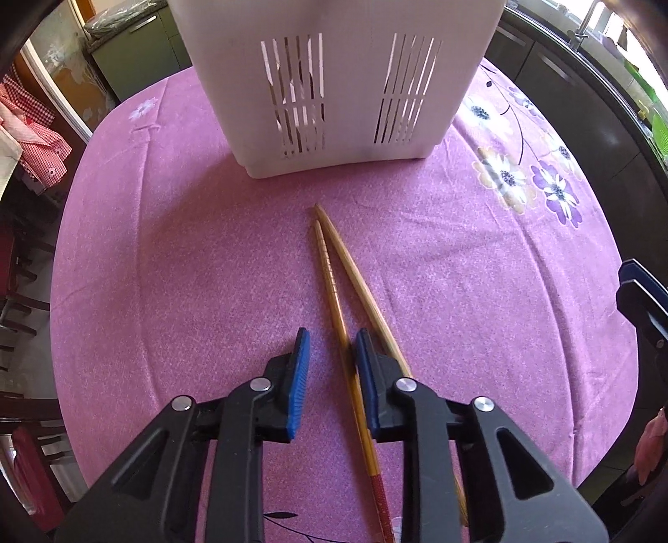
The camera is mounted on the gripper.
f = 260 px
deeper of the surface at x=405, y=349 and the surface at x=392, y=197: The surface at x=392, y=197
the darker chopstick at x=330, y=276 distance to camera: 13.7 centimeters
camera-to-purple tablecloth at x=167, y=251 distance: 14.4 centimeters
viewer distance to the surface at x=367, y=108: 11.2 centimeters
